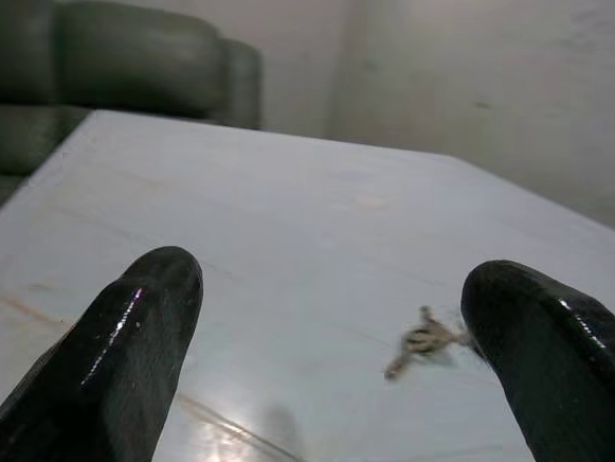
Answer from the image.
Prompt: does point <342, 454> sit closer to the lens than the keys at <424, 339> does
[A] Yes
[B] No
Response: A

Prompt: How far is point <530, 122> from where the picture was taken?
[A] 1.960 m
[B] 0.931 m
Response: B

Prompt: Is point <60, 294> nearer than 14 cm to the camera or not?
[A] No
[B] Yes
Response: A

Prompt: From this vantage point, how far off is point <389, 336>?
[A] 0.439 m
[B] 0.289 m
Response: B

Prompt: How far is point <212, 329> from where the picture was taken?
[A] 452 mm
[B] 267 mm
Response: B

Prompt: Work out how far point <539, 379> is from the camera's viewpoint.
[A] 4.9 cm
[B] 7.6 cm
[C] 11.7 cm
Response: B

